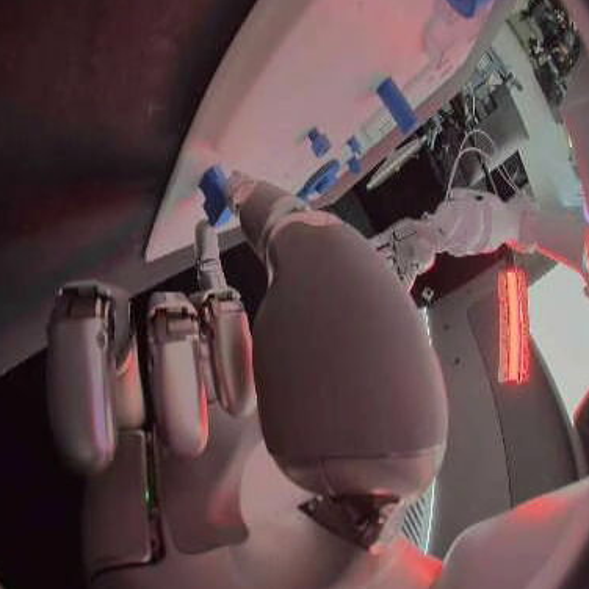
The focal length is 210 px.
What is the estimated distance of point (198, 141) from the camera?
8.9 cm

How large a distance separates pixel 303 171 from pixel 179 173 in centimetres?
16.5

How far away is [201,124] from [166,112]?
0.74 inches

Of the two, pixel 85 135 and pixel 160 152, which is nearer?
pixel 85 135

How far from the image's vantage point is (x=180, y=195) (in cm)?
11.9

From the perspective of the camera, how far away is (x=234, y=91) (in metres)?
0.074

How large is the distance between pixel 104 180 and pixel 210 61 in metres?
0.067

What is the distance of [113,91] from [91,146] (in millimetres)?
22

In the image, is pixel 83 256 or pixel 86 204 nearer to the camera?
pixel 86 204

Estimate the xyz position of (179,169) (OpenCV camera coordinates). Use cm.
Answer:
(-6.4, -5.6, 9.8)

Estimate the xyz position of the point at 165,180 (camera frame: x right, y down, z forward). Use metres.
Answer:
(-0.077, -0.055, 0.103)

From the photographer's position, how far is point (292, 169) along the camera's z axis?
0.669 ft

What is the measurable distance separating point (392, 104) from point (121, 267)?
0.819 ft

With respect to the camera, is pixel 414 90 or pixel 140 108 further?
pixel 414 90

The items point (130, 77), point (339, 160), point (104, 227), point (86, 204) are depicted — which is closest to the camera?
point (130, 77)

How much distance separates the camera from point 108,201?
0.079m

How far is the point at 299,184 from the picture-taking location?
0.270 meters

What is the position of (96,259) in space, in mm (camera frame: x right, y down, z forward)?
(-139, -18, 105)

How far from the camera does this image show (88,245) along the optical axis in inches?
3.49

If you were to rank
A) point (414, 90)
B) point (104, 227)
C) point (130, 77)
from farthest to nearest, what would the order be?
point (414, 90)
point (104, 227)
point (130, 77)

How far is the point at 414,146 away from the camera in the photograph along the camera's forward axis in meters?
1.353

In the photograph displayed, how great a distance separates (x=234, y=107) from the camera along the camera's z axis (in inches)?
3.14

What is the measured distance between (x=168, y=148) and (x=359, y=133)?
9.51 inches
